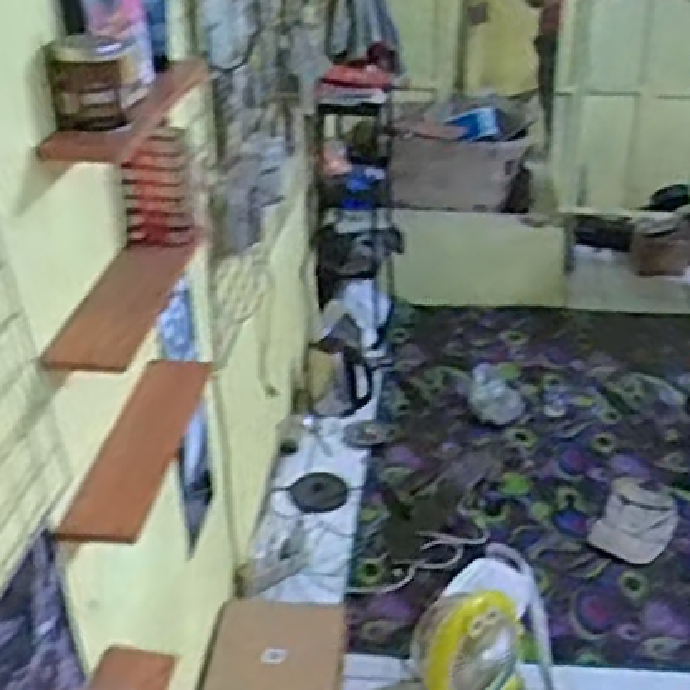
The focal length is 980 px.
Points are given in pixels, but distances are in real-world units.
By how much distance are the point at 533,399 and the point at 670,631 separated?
37.12 inches

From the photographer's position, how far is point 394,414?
2.892 metres

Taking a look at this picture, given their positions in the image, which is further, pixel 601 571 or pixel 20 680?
pixel 601 571

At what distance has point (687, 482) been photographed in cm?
261.1

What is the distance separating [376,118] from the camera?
291.7cm

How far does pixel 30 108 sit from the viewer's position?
3.520ft

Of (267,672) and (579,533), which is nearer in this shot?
(267,672)

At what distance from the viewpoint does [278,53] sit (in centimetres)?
230.9

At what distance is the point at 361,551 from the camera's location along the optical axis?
232.9cm

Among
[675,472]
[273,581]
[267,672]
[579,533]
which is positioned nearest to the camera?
[267,672]

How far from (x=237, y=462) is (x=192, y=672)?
47.3cm

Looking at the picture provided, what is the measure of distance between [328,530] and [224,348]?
591mm

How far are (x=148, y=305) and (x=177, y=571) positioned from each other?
0.571 meters

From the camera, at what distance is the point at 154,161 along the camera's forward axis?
134.6cm

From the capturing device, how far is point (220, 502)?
199.0 cm

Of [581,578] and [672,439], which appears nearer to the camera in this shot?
[581,578]

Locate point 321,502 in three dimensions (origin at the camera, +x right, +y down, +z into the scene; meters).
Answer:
(-0.059, 0.404, 2.508)

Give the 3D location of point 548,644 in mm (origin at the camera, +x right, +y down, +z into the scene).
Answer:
(441, 650, 2085)

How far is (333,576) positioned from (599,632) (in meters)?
0.606

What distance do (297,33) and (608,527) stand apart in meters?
1.470

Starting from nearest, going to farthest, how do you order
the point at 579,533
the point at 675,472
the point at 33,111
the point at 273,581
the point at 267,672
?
the point at 33,111 → the point at 267,672 → the point at 273,581 → the point at 579,533 → the point at 675,472

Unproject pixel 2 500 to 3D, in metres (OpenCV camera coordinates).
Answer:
(-0.346, 0.158, 1.004)

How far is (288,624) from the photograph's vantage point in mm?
1976
